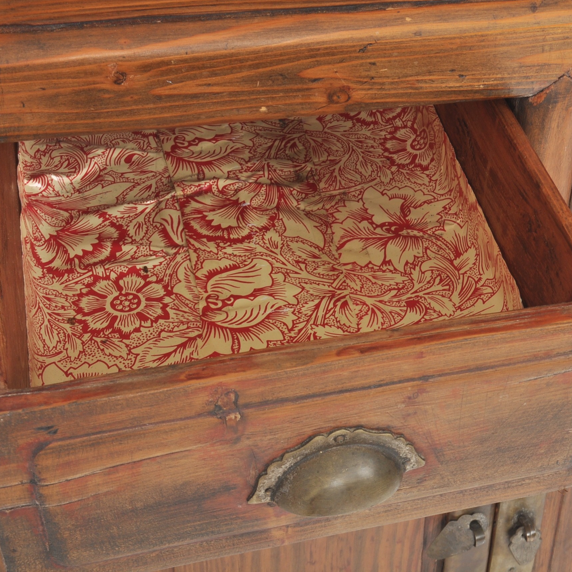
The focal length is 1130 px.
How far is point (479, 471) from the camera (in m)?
0.598
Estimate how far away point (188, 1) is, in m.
0.584
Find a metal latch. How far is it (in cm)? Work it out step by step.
Pixel: (459, 536)
Edges: (427, 555), (486, 519)
Size in the image = √((486 − 427)² + (555 − 519)²) = 69 px
True size ≈ 4.9 cm
Distance = focal length × true size / size in the image = 1130 × 4.9 / 69 = 80.2 cm
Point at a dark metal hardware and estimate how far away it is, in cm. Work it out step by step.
Pixel: (337, 472)
Edges: (248, 501), (416, 453)
Size in the image = √((416 − 248)² + (501 − 453)²) = 175 px
True size ≈ 8.9 cm
Distance = focal length × true size / size in the image = 1130 × 8.9 / 175 = 57.5 cm
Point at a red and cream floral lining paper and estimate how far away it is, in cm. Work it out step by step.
Pixel: (247, 239)
Edges: (25, 260), (482, 217)
Size in the image = √((482 − 25)² + (260 − 217)²) = 459 px
True size ≈ 29.6 cm
Distance = focal length × true size / size in the image = 1130 × 29.6 / 459 = 72.9 cm
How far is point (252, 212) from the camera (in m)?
0.752
